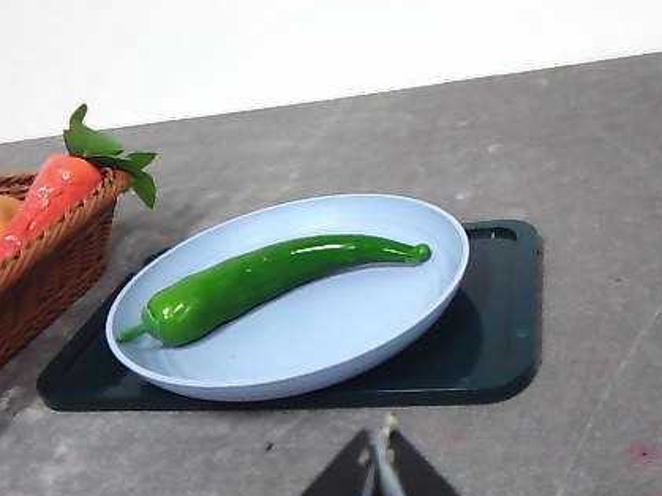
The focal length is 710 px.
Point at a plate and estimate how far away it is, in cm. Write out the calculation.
Location: (335, 327)
Opposite edges: (117, 356), (466, 240)
Span in pixels = √((466 − 117)² + (356 − 240)²) = 368 px
Real span ≈ 18.9 cm
Depth = focal length × real span ÷ span in pixels = 710 × 18.9 ÷ 368 = 36.5 cm
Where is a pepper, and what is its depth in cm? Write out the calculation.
Location: (180, 313)
Opposite edges: (124, 330), (388, 238)
Span in pixels = √((388 − 124)² + (330 − 238)²) = 280 px
Real span ≈ 15.6 cm
Depth = focal length × real span ÷ span in pixels = 710 × 15.6 ÷ 280 = 39.6 cm
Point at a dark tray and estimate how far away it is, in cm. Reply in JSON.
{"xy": [479, 356], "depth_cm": 34.1}
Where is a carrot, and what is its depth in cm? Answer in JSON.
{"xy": [68, 177], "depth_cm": 47.0}
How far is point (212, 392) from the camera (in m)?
0.33
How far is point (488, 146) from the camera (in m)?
0.56
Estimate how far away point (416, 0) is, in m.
0.68
